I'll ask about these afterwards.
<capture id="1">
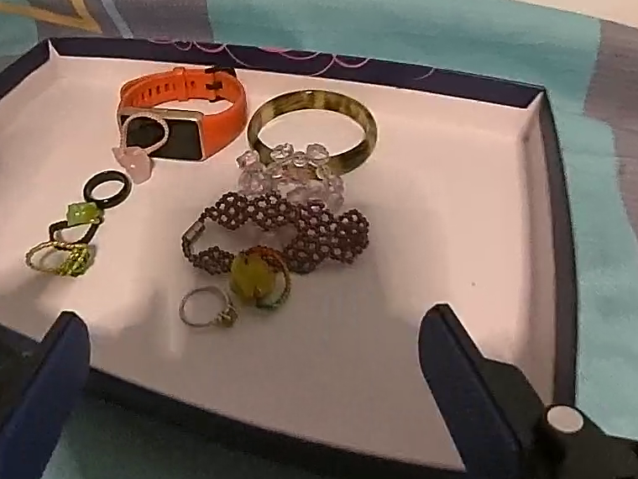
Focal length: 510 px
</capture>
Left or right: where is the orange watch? left
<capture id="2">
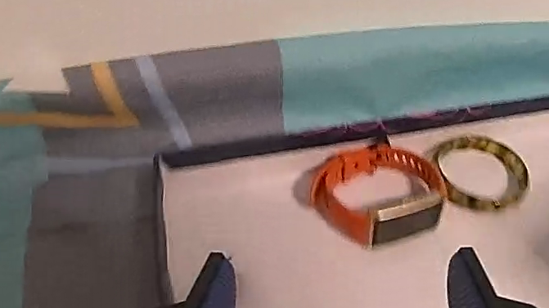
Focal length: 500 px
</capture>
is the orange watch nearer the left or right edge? right
